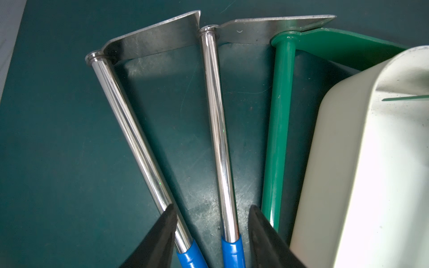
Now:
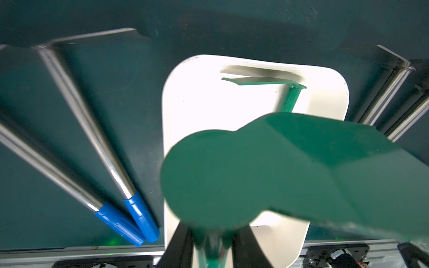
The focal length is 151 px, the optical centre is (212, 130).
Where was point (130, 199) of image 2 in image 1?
[234, 244]
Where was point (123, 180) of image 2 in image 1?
[233, 210]
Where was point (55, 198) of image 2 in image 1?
[129, 217]
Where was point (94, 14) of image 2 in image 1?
[254, 16]
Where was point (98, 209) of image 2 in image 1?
[186, 249]
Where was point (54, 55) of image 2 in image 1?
[213, 42]
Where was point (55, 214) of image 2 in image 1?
[118, 242]
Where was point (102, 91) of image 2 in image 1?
[235, 91]
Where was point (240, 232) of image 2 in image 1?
on the gripper
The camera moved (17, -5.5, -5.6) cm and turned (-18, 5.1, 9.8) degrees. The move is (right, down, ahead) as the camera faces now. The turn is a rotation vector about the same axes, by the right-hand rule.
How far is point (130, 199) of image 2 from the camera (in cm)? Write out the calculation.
Same point in image 1: (234, 244)
Lens distortion: small, but non-square pixels can throw off triangulation
Estimated depth ≈ 26.8 cm
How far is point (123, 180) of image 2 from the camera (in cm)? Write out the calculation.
Same point in image 1: (233, 210)
Lens distortion: small, but non-square pixels can throw off triangulation
Estimated depth ≈ 25.7 cm
